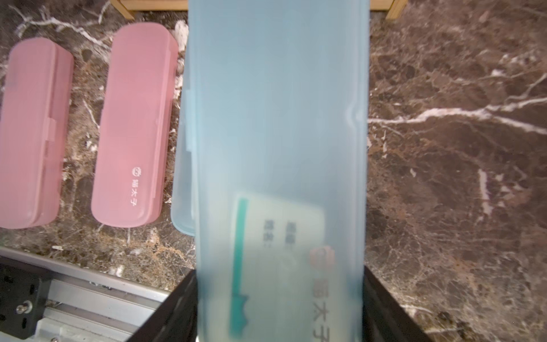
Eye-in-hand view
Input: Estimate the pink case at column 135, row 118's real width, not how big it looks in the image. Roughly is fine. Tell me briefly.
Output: Close to 79 millimeters.
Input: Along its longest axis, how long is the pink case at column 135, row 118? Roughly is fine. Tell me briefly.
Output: About 217 millimeters.
